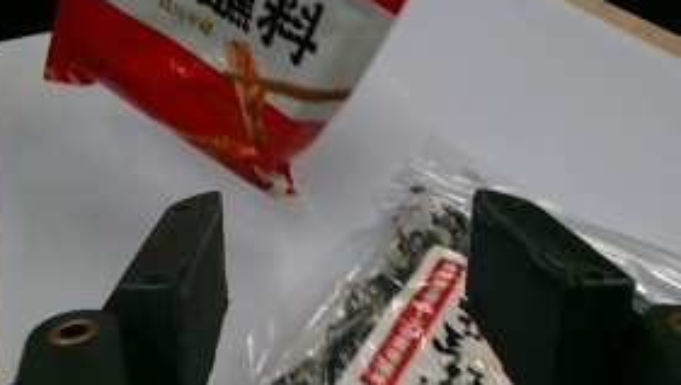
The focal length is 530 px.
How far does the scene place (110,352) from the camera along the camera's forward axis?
6.0cm

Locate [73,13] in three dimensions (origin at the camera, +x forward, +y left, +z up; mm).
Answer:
(234, 123, 83)

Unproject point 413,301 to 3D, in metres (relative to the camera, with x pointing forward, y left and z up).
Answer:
(0.232, -0.031, -0.047)

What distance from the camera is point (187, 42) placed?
0.718ft

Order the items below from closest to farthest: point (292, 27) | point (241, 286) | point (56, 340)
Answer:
point (56, 340), point (292, 27), point (241, 286)

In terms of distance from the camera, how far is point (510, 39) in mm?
450

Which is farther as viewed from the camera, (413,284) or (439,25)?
(439,25)

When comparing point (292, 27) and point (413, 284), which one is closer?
point (292, 27)

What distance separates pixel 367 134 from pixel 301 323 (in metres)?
0.158

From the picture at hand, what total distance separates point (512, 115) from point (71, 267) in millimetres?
293

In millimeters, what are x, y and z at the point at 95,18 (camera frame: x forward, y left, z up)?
(229, 110, 79)

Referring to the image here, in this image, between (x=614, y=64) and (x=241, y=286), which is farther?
(x=614, y=64)

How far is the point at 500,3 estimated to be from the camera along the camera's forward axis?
19.74 inches

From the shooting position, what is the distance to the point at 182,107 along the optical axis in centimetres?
23.2

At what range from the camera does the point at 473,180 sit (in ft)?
1.043

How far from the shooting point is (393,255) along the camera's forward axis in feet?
0.840

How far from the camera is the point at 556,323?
74 millimetres

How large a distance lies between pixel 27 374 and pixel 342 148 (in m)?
0.287

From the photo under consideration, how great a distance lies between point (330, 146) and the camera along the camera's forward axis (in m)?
0.338

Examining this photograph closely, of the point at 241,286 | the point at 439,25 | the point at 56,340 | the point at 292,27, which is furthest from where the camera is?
the point at 439,25

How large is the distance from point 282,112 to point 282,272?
8.6cm

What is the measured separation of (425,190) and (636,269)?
108mm

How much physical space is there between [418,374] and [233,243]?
0.387ft
